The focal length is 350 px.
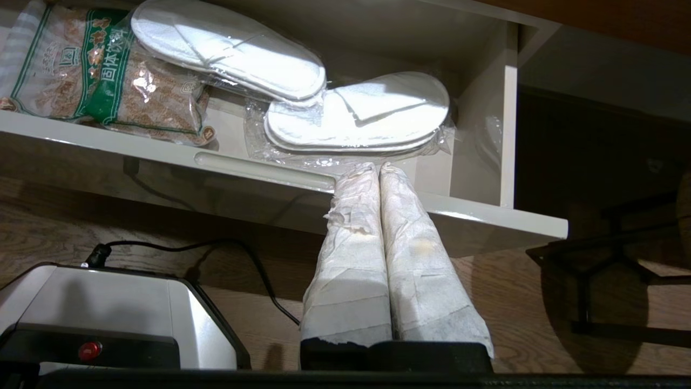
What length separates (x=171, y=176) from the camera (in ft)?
1.09

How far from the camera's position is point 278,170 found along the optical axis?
11.99 inches

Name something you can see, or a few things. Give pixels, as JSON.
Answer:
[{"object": "dark stand", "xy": [584, 297]}, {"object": "slippers", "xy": [356, 111]}]

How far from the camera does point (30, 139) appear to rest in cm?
29.3

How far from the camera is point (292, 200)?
1.131ft

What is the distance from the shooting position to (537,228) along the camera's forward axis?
32.5cm

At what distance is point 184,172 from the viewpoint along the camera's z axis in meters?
0.31
